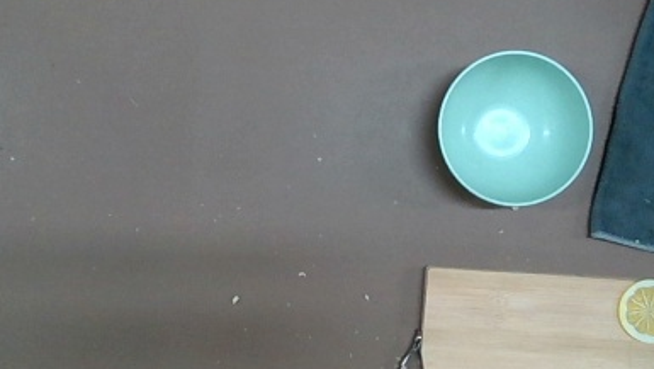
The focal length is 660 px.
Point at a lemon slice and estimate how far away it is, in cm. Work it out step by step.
Location: (651, 308)
Edges: (650, 279), (650, 342)
Size in the image = 342 − 279 = 63 px
Physical size ≈ 5.8 cm
Distance from the camera = focal length × physical size / size in the image = 660 × 5.8 / 63 = 60.8 cm
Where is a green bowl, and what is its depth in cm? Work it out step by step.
Location: (515, 121)
Edges: (515, 51), (515, 206)
Size in the image = 206 − 51 = 155 px
Physical size ≈ 13.5 cm
Distance from the camera = focal length × physical size / size in the image = 660 × 13.5 / 155 = 57.5 cm
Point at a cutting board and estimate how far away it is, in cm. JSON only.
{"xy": [534, 335], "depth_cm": 60.3}
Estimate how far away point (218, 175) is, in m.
0.61
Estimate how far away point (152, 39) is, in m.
0.61
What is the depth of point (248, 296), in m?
0.61
